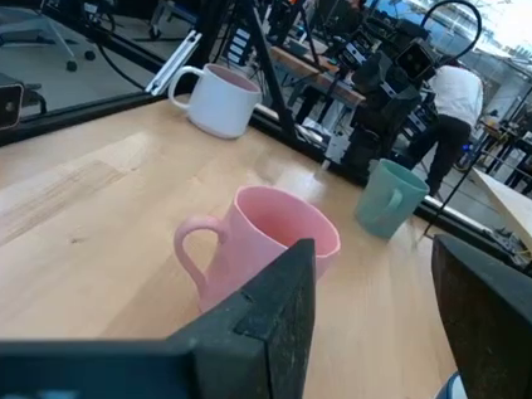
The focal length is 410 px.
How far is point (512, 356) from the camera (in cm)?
6.2
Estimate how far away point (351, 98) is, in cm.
195.8
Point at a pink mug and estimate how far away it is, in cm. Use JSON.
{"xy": [266, 247], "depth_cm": 27.1}
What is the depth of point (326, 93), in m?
2.09
